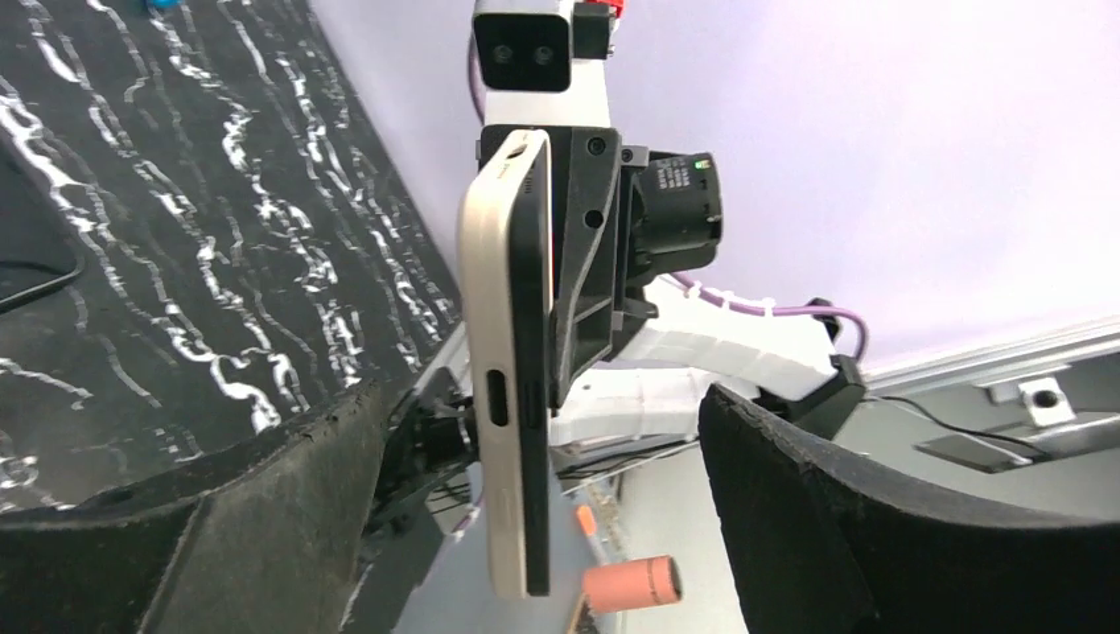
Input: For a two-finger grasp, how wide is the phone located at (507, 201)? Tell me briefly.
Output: Roughly 0.8 inches.
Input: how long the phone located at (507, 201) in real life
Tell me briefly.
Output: 5.4 inches, roughly.
